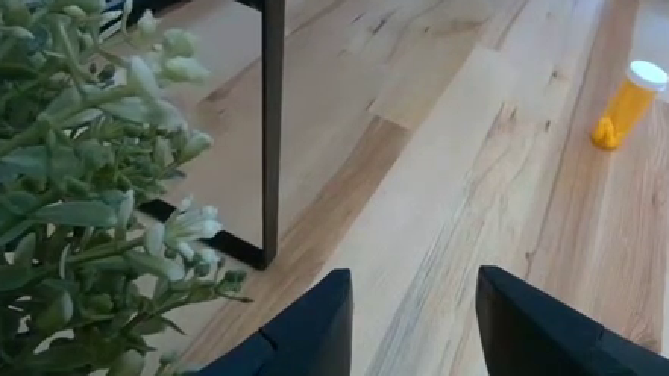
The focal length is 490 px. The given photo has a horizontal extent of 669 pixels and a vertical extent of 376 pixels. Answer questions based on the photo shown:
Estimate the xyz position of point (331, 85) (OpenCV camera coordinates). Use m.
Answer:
(-0.001, -0.074, 0.362)

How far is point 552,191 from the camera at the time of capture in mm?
313

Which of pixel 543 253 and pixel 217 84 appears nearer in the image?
pixel 543 253

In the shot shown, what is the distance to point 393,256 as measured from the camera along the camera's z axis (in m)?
0.26

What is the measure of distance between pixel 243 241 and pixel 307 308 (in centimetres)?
17.9

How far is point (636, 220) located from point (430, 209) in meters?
0.14

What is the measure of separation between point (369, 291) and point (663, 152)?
27.3cm

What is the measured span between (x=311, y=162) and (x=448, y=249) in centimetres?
9.8

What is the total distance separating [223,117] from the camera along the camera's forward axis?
1.062 ft

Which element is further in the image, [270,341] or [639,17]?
[639,17]

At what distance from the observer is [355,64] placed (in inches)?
15.14

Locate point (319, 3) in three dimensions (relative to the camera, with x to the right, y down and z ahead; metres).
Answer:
(-0.012, -0.163, 0.443)

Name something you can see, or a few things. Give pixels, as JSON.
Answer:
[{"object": "plant", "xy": [15, 170]}]

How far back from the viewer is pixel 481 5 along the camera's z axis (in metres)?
0.49

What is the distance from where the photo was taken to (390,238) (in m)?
0.27

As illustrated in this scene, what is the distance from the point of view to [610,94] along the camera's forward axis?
403 mm

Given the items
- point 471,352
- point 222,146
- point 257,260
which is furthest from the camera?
point 222,146

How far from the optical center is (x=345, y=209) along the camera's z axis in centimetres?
28.2
